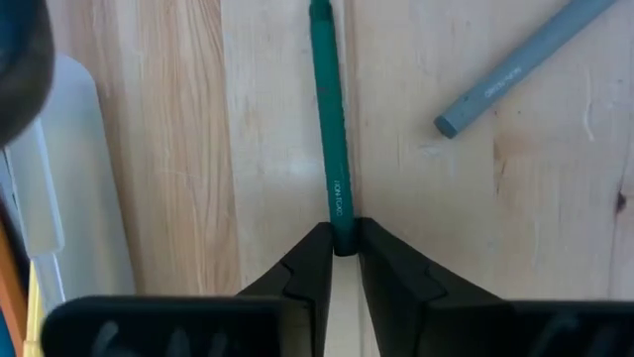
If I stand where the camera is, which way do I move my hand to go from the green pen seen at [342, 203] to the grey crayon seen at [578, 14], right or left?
right
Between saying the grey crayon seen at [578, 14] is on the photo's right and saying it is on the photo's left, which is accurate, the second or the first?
the first
